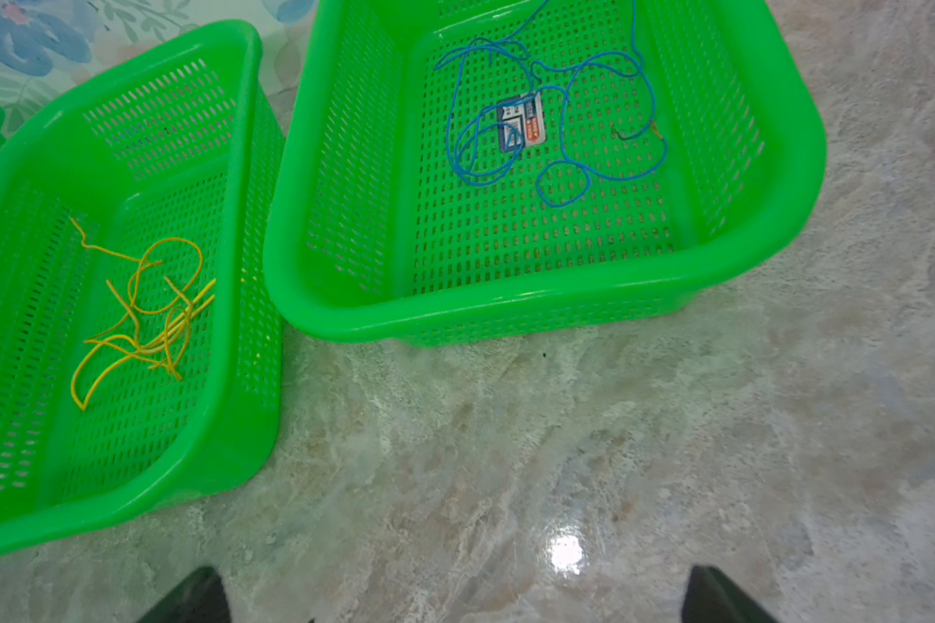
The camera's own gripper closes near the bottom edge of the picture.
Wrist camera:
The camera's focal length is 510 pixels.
[request] Estimate the distance from the fingertips to the small printed label. Round it. Tell me briefly.
[reply] About 36 centimeters.
